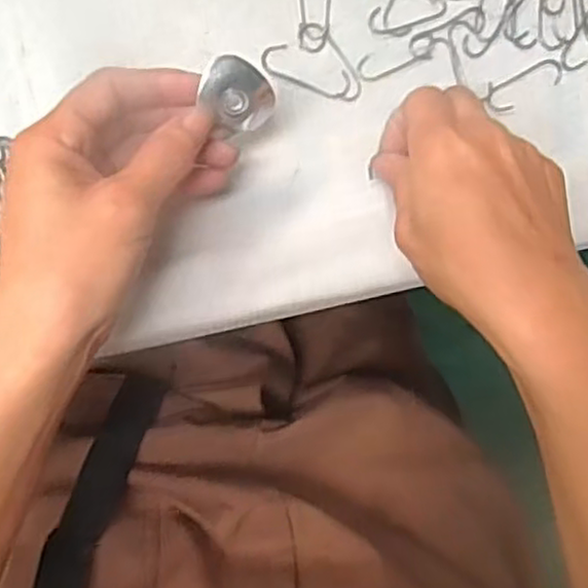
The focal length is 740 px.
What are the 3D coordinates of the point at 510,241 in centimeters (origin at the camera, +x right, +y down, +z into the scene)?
(8.2, -2.1, 27.7)

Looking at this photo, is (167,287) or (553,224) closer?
(553,224)

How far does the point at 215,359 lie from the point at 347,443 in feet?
0.32

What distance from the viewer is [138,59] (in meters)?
0.34

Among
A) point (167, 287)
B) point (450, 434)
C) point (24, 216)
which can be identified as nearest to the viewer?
point (24, 216)

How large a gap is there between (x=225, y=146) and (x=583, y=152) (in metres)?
0.19

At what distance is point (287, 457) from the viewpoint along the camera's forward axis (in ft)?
1.39

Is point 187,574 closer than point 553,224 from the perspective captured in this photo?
No

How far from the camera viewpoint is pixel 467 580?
0.41 metres

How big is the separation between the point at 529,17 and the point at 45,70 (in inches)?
9.54

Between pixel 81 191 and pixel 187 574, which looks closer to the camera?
pixel 81 191

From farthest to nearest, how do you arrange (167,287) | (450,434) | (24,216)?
(450,434), (167,287), (24,216)

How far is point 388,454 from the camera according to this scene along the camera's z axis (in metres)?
0.42

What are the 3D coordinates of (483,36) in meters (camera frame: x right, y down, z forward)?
(0.097, -0.132, 0.367)

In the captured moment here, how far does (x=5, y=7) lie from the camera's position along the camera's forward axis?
33.4 centimetres

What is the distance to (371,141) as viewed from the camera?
14.16 inches

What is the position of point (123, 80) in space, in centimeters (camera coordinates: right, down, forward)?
(-6.7, -8.5, 28.8)

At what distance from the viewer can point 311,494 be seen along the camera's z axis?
0.43m

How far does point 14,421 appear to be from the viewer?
0.26 m

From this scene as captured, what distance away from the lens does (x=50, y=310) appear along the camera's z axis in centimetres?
25.9

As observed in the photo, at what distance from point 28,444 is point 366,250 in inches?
6.91

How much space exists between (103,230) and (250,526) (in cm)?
19.8

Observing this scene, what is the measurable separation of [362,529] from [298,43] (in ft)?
0.87
